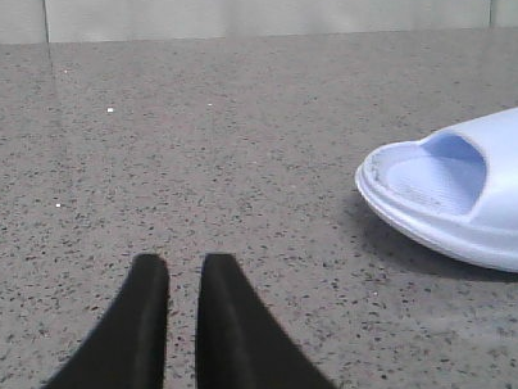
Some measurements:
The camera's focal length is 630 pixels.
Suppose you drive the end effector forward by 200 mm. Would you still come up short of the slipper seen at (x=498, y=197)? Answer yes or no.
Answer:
no
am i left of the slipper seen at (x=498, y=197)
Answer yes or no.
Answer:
yes
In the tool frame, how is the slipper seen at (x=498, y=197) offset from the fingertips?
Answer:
right: 127 mm, down: 46 mm, forward: 128 mm
